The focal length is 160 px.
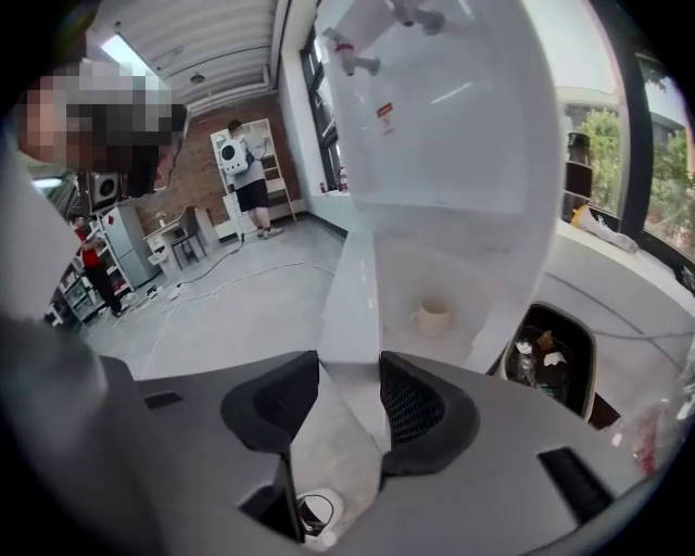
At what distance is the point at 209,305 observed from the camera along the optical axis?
0.90 m

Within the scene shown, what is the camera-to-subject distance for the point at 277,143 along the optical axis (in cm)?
227.0

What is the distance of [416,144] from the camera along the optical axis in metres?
0.16

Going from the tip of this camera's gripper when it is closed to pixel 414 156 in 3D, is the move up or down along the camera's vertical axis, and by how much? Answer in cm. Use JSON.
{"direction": "up", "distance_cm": 19.9}

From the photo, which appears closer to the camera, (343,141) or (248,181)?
(343,141)

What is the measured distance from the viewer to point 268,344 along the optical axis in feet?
1.94

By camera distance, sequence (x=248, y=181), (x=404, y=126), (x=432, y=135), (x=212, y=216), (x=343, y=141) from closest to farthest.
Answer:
(x=432, y=135) → (x=404, y=126) → (x=343, y=141) → (x=248, y=181) → (x=212, y=216)

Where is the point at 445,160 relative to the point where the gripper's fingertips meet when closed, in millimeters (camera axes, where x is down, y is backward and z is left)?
(-176, -34, -111)

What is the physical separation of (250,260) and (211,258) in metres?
1.02

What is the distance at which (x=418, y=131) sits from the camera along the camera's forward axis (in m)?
0.14

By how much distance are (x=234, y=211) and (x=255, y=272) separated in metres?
1.68

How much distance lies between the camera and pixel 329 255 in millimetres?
1201

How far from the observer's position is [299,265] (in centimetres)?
116.0

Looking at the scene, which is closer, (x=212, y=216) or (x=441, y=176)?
(x=441, y=176)

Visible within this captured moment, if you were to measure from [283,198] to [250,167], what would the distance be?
1.16 m

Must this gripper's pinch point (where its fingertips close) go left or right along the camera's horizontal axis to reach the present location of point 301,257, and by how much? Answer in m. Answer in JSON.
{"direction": "left", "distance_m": 0.370}

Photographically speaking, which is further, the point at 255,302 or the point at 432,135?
the point at 255,302

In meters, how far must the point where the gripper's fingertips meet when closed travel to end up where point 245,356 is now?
0.65

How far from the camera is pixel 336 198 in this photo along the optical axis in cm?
130.9

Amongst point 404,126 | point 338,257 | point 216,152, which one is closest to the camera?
point 404,126

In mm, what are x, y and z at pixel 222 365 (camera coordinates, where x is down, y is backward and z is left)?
(363, -514, 509)

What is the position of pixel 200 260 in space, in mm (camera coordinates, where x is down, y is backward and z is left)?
(-228, -1999, 2262)

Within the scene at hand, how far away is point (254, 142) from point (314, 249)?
6.205ft

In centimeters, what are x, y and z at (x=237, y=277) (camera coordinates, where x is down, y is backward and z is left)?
(2.0, -119.0, 90.9)

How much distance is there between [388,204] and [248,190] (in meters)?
2.25

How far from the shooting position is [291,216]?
2.98 metres

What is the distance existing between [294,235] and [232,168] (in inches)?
47.50
